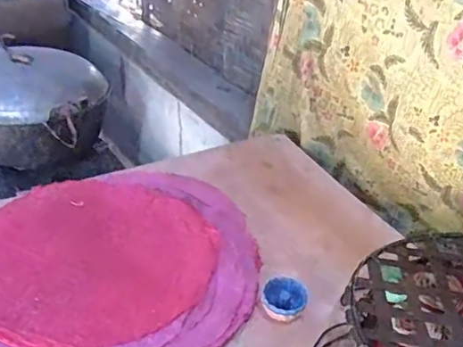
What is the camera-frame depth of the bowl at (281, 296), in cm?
71.5
